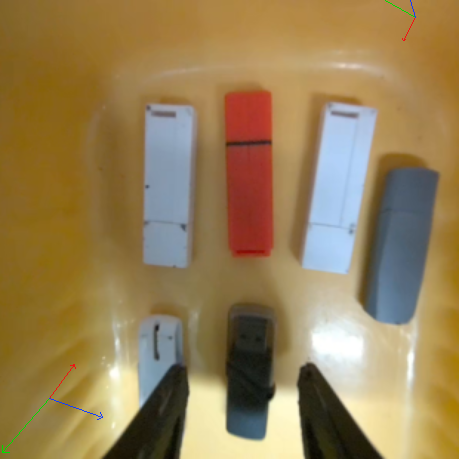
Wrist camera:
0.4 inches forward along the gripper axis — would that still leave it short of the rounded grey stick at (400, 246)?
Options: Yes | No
Yes
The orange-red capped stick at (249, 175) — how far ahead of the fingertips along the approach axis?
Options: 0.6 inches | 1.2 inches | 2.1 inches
1.2 inches
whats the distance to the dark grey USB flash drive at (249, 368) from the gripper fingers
0.2 inches
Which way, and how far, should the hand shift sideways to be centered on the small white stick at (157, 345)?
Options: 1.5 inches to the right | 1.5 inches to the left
1.5 inches to the left
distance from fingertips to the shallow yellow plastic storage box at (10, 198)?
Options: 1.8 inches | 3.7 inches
3.7 inches
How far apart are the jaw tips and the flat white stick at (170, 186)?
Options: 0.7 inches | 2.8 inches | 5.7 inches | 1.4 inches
2.8 inches
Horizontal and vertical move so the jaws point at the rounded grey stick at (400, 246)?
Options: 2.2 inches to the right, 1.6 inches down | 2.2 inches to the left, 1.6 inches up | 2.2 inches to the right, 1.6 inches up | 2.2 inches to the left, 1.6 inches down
2.2 inches to the right, 1.6 inches up
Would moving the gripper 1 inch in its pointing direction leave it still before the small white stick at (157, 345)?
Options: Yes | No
No
